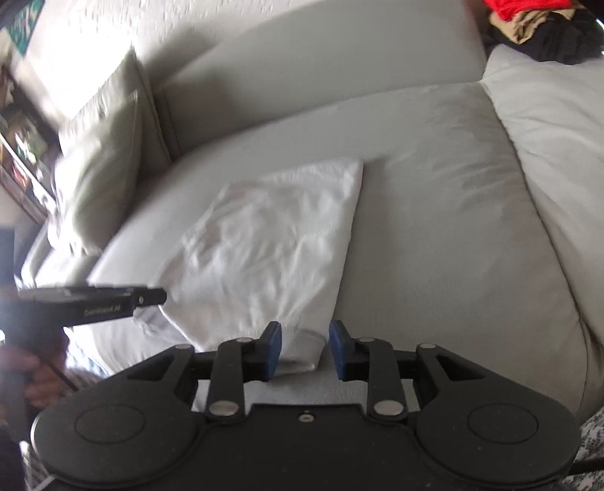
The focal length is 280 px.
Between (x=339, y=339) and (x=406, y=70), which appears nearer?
(x=339, y=339)

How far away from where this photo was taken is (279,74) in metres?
0.57

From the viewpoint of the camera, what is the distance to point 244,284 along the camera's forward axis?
0.27 m

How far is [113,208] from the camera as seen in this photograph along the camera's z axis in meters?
0.64

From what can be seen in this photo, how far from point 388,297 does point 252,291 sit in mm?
127

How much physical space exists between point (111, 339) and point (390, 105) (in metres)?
0.59

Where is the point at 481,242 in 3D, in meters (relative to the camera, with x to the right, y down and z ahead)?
(0.144, -0.016, 0.201)

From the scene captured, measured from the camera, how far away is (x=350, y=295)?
217 mm

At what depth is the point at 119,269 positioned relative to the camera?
1.448 ft

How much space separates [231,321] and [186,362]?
0.557 ft

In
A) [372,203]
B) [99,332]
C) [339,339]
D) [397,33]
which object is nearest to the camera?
[339,339]

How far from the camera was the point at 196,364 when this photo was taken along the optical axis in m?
0.09

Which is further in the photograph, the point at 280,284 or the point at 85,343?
the point at 85,343

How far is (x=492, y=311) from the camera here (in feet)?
0.53

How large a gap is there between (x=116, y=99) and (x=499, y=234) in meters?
1.08

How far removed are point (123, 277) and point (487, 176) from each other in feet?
1.81

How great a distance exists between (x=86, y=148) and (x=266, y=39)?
2.260 ft

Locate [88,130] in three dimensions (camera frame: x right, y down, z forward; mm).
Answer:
(-770, -464, 685)

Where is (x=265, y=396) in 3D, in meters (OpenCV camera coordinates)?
(-0.030, 0.097, 0.186)

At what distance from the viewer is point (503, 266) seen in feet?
0.59

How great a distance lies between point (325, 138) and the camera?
44.0 centimetres

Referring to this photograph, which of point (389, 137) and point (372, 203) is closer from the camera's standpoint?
point (372, 203)

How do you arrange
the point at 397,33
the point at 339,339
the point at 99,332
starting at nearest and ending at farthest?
the point at 339,339
the point at 99,332
the point at 397,33
